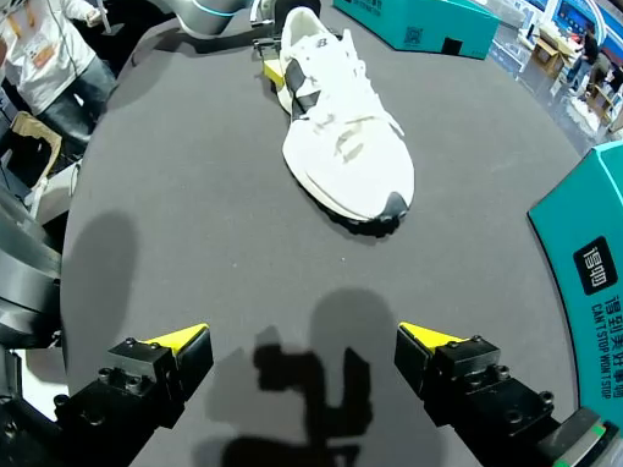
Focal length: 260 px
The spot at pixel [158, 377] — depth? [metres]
0.061
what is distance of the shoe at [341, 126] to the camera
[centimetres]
20.6
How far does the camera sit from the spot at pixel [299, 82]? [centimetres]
22.9
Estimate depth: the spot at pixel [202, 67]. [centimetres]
38.7
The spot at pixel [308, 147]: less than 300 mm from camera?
yes
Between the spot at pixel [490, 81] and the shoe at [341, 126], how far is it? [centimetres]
48.6
